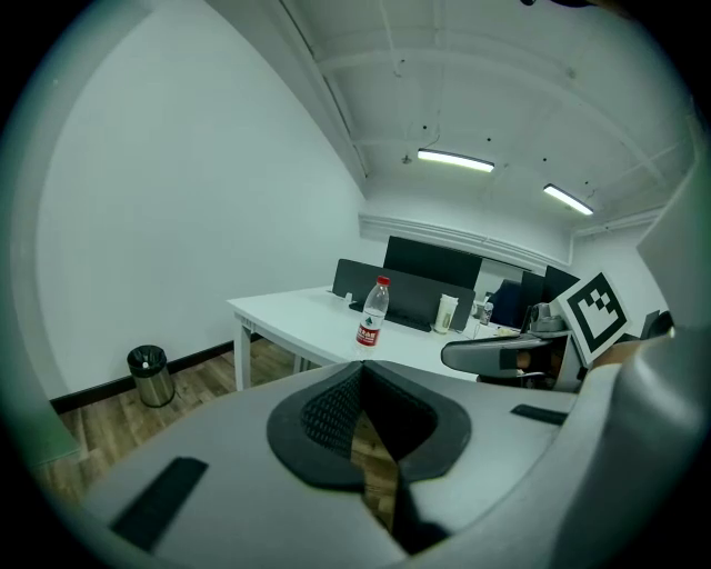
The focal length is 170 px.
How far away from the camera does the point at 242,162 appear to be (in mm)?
963

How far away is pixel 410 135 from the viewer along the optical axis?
2201 millimetres

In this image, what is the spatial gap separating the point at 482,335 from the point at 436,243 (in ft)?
9.290

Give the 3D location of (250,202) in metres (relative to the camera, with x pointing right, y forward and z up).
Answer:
(-0.886, 1.163, 0.657)

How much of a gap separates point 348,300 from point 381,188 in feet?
11.832

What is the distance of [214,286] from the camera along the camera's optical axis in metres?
1.047

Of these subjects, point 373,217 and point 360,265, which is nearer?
point 360,265

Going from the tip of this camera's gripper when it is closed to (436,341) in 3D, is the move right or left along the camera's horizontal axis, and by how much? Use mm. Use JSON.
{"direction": "right", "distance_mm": 334}

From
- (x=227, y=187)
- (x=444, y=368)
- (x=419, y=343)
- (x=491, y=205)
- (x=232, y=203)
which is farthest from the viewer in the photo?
(x=491, y=205)

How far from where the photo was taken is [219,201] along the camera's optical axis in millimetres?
912

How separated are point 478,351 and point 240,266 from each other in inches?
62.11

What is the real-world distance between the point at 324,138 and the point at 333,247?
161.9 cm

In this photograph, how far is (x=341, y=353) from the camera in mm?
446

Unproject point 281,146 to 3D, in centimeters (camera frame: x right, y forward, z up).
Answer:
(-71.4, 122.5, 127.3)

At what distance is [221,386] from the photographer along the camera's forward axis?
0.868 m

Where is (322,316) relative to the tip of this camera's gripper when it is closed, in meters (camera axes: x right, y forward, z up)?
(-0.161, 0.590, -0.090)

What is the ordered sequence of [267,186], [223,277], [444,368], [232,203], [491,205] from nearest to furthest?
[444,368] < [232,203] < [223,277] < [267,186] < [491,205]

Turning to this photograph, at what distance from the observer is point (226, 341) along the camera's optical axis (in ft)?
3.984

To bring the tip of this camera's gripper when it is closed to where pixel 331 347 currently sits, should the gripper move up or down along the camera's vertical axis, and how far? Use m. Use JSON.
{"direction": "down", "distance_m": 0.137}

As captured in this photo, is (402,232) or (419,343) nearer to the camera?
(419,343)

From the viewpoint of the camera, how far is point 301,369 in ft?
3.676

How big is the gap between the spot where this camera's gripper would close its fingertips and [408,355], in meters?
0.479

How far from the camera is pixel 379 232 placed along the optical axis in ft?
12.312

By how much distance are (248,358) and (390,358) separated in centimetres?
59.7

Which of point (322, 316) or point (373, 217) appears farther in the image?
point (373, 217)

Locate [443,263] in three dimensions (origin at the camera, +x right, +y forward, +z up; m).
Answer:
(0.529, 0.972, 0.116)

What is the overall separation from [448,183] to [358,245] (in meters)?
2.529
